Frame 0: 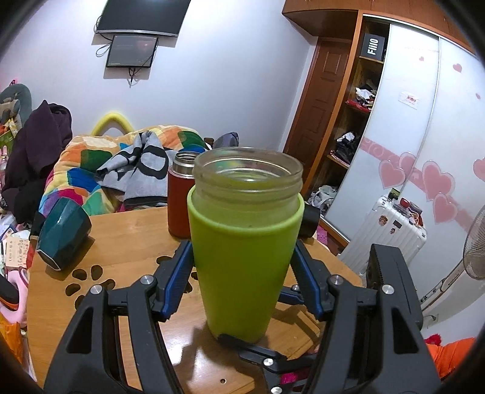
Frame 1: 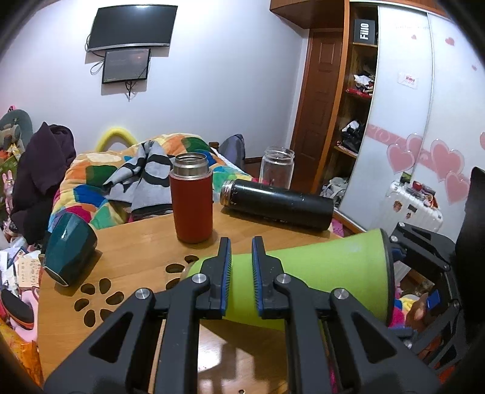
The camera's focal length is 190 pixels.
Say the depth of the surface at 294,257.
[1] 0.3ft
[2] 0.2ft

1

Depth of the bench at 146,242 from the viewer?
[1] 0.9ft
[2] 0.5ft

1

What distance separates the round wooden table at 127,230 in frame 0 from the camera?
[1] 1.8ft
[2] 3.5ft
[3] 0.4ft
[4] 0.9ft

4

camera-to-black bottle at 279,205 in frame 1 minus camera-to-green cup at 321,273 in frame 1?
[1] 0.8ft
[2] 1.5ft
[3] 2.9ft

1

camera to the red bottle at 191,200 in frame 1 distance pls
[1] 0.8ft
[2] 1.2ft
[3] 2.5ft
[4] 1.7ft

1

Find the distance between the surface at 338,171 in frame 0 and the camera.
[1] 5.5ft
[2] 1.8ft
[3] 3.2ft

1

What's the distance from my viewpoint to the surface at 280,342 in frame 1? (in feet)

0.5ft

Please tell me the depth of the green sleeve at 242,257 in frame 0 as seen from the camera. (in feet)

0.3ft

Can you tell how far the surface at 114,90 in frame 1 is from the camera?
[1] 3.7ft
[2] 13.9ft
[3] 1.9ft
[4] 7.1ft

1

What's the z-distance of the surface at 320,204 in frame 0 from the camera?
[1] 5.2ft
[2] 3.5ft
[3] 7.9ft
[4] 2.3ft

1

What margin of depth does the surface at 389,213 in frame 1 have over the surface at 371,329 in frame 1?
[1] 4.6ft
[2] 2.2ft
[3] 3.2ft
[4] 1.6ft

2

